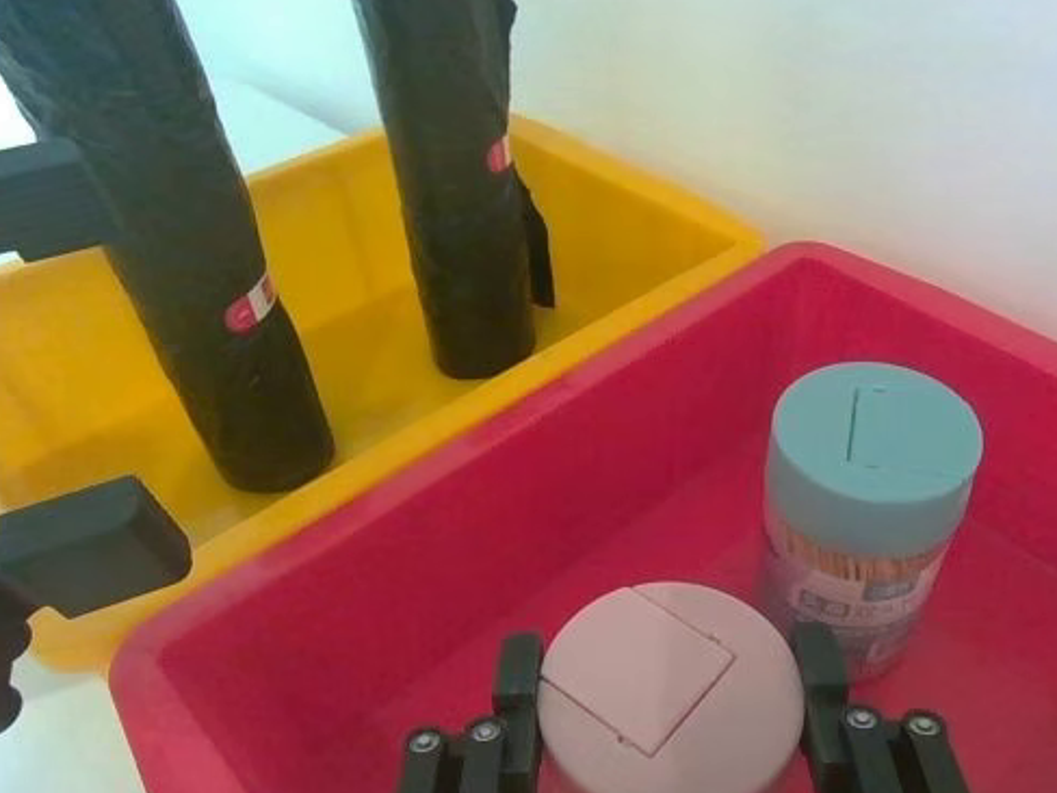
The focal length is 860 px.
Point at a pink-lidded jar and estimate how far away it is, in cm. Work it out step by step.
Pixel: (653, 735)
Edge pixels: (538, 699), (802, 699)
Size in the image = 802 − 538 = 264 px
Real size ≈ 4.9 cm
Distance from the camera = focal length × real size ÷ size in the image = 860 × 4.9 ÷ 264 = 16.0 cm
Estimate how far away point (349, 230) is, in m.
0.355
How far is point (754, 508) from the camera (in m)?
0.292
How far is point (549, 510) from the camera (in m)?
0.249
